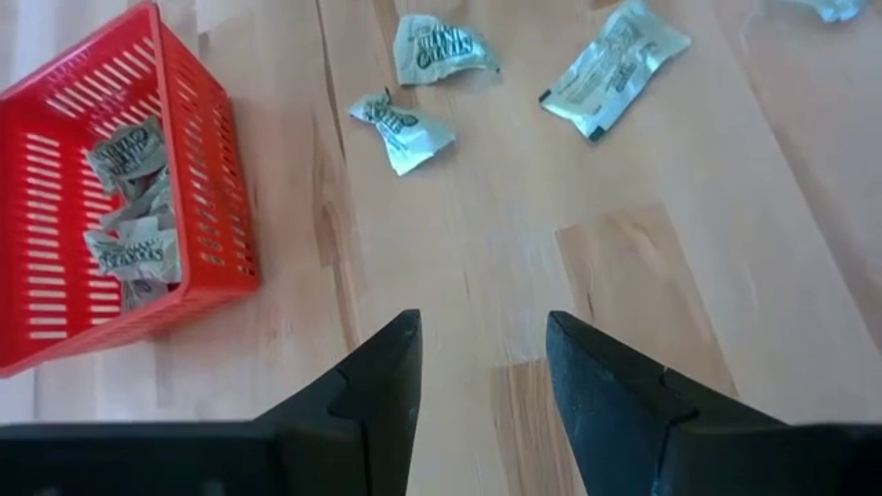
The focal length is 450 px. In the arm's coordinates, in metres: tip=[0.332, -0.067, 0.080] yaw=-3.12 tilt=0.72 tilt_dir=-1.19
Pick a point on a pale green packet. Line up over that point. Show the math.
Pale green packet: at (415, 132)
Going straight down, the gripper lands at: (527, 354)
Error right in the picture: about -0.041 m
Error up in the picture: about 0.096 m
Picture right, in the arm's axes = (cos(yaw), sin(yaw)) = (cos(-3.12), sin(-3.12)) = (-1.000, -0.022)
Picture up, in the arm's axes = (-sin(yaw), cos(yaw)) = (0.022, -1.000)
Move = error right * picture right + error up * picture up = -0.041 * (-1.000, -0.022) + 0.096 * (0.022, -1.000) = (0.043, -0.095) m
Goal = tip + move = (0.332, -0.067) + (0.043, -0.095) = (0.375, -0.162) m
Length of the move = sqrt(0.043^2 + (-0.095)^2) = 0.104 m
Already lined up (within 0.02 m)? 0.104 >= 0.02, so no
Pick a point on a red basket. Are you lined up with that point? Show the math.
Red basket: at (127, 76)
Going straight down, the gripper lands at: (527, 354)
Error right in the picture: about -0.198 m
Error up in the picture: about 0.148 m
Picture right, in the arm's axes = (cos(yaw), sin(yaw)) = (cos(-3.12), sin(-3.12)) = (-1.000, -0.022)
Picture up, in the arm's axes = (-sin(yaw), cos(yaw)) = (0.022, -1.000)
Move = error right * picture right + error up * picture up = -0.198 * (-1.000, -0.022) + 0.148 * (0.022, -1.000) = (0.201, -0.144) m
Goal = tip + move = (0.332, -0.067) + (0.201, -0.144) = (0.533, -0.211) m
Length of the move = sqrt(0.201^2 + (-0.144)^2) = 0.247 m
Lined up (within 0.02 m)? 0.247 >= 0.02, so no
